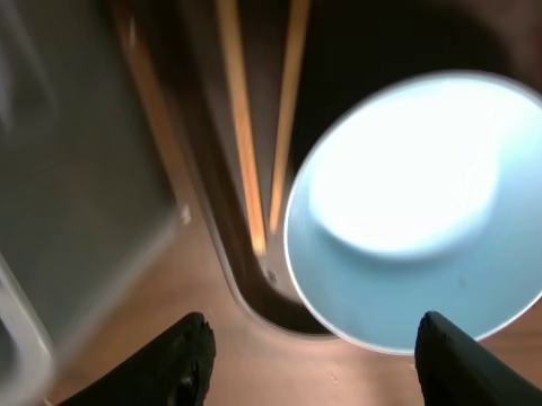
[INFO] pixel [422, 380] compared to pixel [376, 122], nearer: pixel [422, 380]
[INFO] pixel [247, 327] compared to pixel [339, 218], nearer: pixel [339, 218]
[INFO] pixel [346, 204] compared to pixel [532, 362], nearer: pixel [346, 204]
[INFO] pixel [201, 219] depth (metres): 0.192
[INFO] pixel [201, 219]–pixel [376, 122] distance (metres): 0.099
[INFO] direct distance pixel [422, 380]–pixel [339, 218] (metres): 0.107
